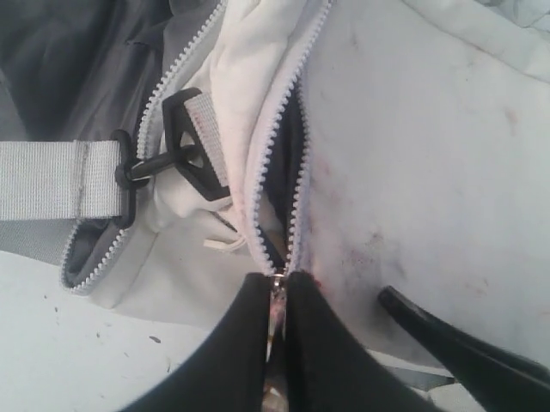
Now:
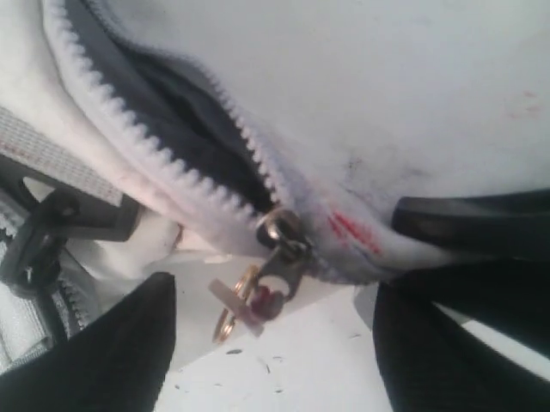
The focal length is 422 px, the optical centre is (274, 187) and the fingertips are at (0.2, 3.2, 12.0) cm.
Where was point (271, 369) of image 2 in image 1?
[170, 371]
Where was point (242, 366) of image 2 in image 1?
[148, 354]
